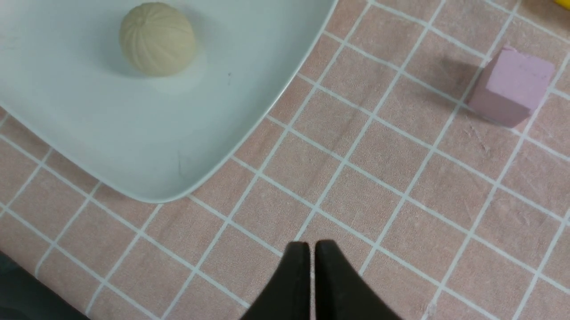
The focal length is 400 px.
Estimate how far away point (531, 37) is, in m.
0.299
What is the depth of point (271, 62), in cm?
30.1
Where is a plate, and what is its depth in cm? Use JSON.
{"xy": [149, 131], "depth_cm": 29.7}
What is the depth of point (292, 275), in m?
0.093
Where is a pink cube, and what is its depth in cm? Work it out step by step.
Position in the image: (517, 74)
Endpoints: (496, 122), (525, 54)
Apparent span = sqrt((525 - 496)**2 + (122 - 54)**2) = 74 px
True span ~ 4.7 cm
Distance from the camera = focal length * true span / apparent span = 400 * 4.7 / 74 = 25.4 cm
